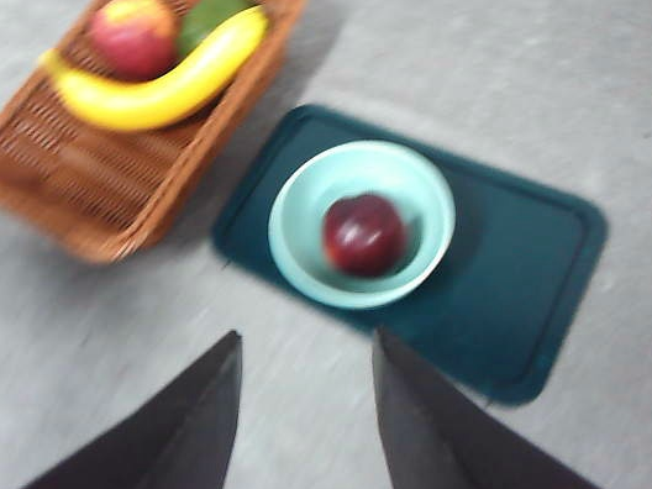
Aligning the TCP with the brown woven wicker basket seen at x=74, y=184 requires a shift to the left.
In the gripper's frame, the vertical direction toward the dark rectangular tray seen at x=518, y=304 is down.
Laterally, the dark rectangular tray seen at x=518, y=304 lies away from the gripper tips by 14 centimeters right.
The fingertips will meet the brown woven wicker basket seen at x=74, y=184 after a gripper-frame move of 20 centimeters left, 8 centimeters down and 36 centimeters forward.
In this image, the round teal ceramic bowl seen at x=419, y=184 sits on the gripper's right.
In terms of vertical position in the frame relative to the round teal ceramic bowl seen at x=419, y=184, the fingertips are further down.
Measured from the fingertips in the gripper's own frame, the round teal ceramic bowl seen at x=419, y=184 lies 8 centimeters right, 5 centimeters down and 26 centimeters forward.
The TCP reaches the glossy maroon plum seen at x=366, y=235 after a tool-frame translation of 4 centimeters right, 7 centimeters down and 23 centimeters forward.
